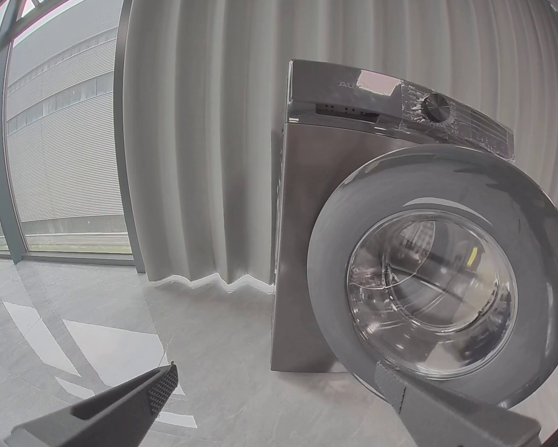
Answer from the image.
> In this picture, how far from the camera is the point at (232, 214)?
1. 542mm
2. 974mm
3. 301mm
2. 974mm
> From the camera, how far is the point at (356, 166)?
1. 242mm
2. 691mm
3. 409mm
3. 409mm
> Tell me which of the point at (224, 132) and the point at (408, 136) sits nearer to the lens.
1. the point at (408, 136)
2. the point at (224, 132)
1. the point at (408, 136)
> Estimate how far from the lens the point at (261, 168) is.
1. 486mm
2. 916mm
2. 916mm
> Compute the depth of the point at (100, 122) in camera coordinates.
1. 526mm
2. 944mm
2. 944mm
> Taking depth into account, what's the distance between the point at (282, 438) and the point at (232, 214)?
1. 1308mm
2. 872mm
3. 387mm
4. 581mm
2. 872mm
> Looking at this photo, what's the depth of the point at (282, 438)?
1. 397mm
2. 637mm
1. 397mm
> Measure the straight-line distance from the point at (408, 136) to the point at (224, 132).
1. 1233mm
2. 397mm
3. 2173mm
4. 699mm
4. 699mm
